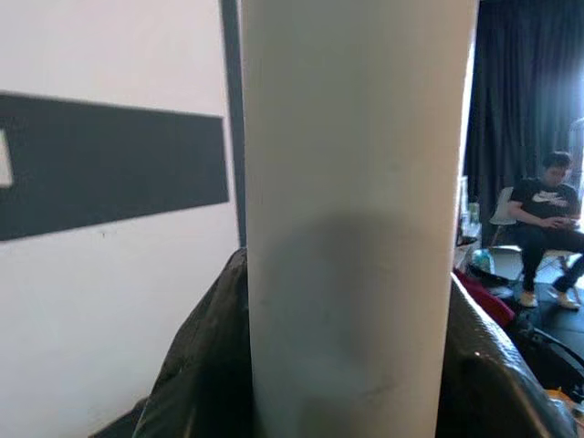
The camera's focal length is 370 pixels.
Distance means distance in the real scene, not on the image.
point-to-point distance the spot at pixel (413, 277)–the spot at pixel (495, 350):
2 centimeters
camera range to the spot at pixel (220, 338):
6 centimeters
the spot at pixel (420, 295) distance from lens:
6 centimeters
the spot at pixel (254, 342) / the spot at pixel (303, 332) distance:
1 centimeter
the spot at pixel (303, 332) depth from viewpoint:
6 centimeters
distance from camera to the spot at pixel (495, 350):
6 centimeters
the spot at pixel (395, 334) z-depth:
6 centimeters
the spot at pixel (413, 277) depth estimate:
6 centimeters
